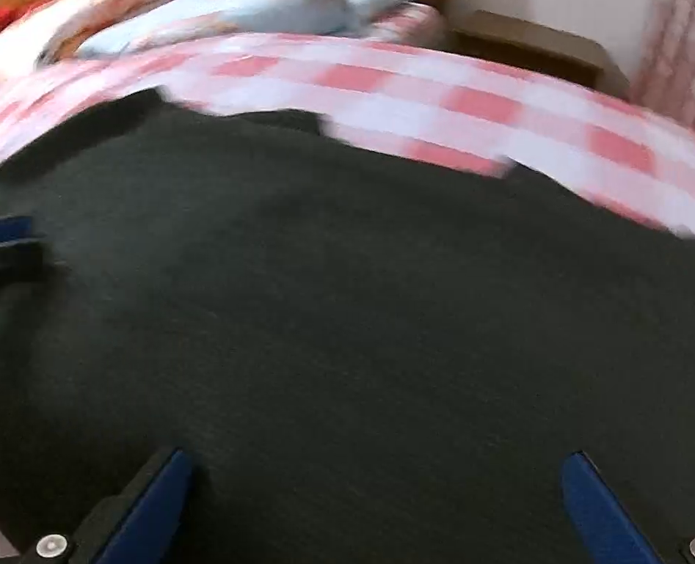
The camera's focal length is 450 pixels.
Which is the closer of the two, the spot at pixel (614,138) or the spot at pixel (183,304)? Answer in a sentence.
The nearer one is the spot at pixel (183,304).
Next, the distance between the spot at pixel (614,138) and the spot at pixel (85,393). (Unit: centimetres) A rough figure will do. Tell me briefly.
Roughly 35 cm.
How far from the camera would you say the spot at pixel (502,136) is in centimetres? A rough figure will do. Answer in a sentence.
I'd say 27 cm.
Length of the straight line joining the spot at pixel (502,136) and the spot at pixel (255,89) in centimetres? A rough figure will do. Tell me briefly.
Looks like 19 cm.
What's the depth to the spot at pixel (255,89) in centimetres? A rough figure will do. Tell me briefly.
Approximately 33 cm.
